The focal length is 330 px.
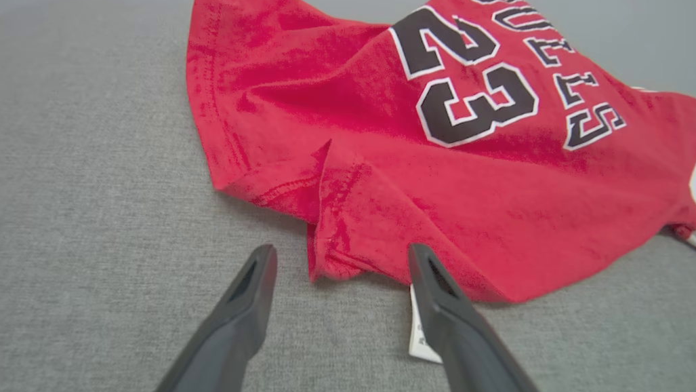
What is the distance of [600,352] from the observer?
153mm

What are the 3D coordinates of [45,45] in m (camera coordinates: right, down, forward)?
(-0.233, -0.116, 0.258)

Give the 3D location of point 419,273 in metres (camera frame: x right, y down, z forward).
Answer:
(0.020, 0.022, 0.091)

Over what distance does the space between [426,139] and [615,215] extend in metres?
0.124

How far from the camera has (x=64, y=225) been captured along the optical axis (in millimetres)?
151

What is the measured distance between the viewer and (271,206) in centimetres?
15.3

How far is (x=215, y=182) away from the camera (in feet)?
0.572

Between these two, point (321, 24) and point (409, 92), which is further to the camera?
point (321, 24)

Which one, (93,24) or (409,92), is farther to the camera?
(93,24)

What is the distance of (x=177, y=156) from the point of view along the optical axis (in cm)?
18.8

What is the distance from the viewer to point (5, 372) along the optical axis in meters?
0.111

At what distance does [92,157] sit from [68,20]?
204 millimetres

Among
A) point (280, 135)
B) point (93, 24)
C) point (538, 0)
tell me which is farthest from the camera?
point (538, 0)

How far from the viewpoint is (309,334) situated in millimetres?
136

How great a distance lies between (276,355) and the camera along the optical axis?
129mm

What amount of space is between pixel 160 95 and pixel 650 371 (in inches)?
12.74

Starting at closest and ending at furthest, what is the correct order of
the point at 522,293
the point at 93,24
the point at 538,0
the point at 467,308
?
the point at 467,308 < the point at 522,293 < the point at 93,24 < the point at 538,0

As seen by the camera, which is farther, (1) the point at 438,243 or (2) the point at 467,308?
(1) the point at 438,243

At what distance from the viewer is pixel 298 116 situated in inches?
8.41

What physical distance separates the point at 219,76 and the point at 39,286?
0.494ft

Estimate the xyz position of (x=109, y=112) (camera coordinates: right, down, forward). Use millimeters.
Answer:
(-146, -51, 206)

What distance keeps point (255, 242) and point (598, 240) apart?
7.56 inches

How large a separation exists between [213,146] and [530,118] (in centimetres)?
19.3
